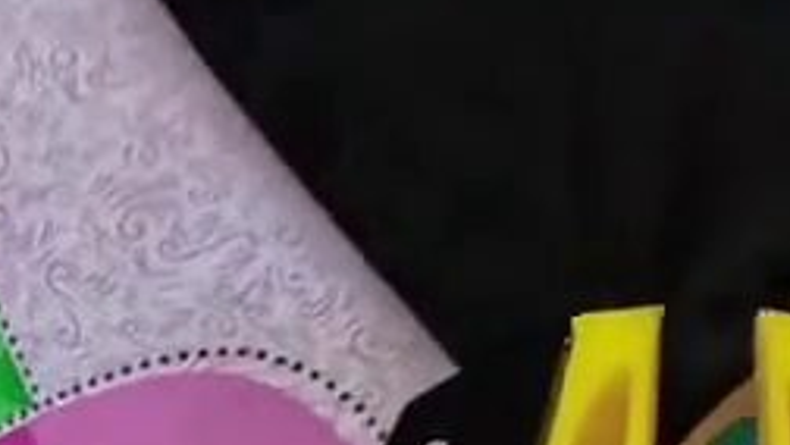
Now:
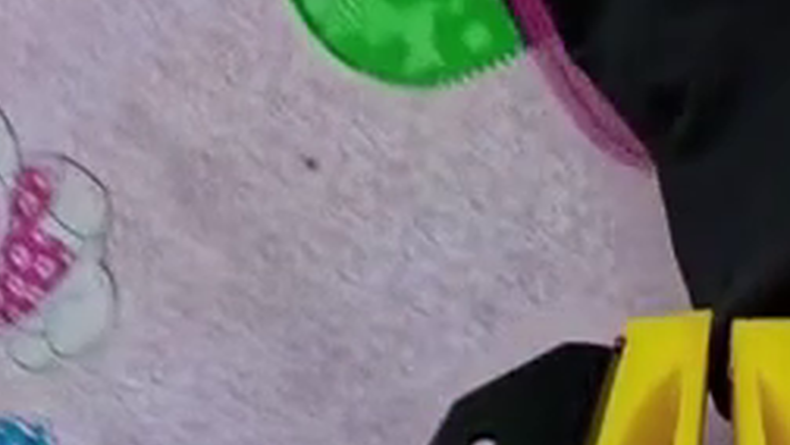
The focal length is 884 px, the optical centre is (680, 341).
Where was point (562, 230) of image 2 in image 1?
out of view
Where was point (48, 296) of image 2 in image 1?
out of view
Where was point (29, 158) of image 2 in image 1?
out of view
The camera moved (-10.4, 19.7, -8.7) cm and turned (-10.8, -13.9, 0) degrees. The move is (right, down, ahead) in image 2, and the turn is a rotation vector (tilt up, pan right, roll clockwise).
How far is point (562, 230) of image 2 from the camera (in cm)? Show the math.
In image 1: out of view, so can't triangulate
Estimated depth ≈ 36.5 cm
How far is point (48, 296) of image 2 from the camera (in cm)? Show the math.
In image 1: out of view, so can't triangulate
Estimated depth ≈ 36.6 cm
